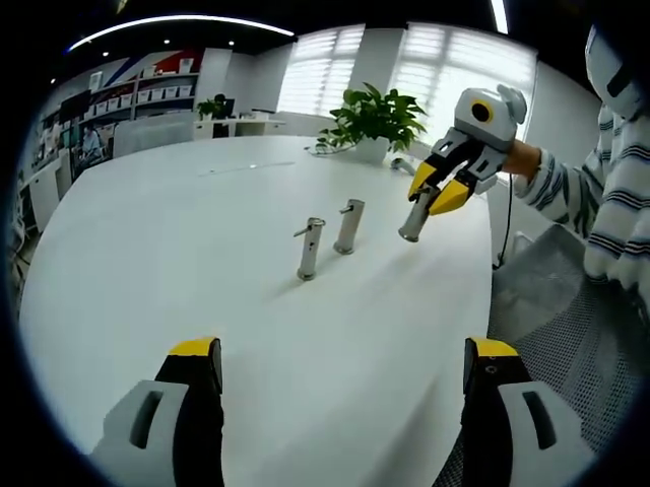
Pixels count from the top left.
Operator: Which of the surface at (164, 224) or the surface at (393, 366) is the shorter distance from the camera?
Robot: Looks like the surface at (393, 366).
Operator: When you look at this photo, can you tell me which of the two, the surface at (442, 396) or the surface at (161, 198), is positioned farther away from the camera that took it?
Robot: It's the surface at (161, 198).
Operator: Estimate the distance between the camera and the surface at (444, 130).
Robot: Roughly 74.9 inches.
Operator: Guess how far the surface at (472, 295) is from the lens.
Robot: Somewhere near 9.7 inches.
